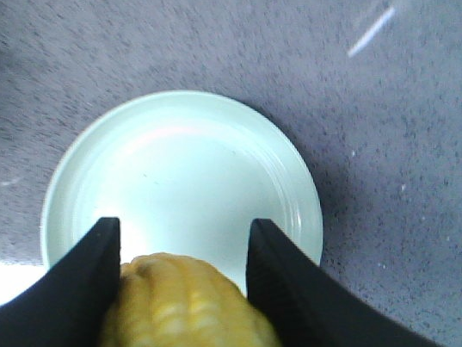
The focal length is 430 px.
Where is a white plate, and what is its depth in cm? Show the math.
Pixel: (184, 164)
Edges: (55, 171), (319, 200)
Size in the image = sqrt((319 - 55)^2 + (200 - 171)^2) = 266 px
True size ≈ 19.1 cm
Depth = focal length * true size / size in the image = 430 * 19.1 / 266 = 30.9 cm
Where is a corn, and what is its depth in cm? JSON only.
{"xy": [176, 312], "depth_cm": 8.6}
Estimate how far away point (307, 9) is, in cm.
37.2
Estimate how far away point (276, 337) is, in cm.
9.2
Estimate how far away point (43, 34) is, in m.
0.356
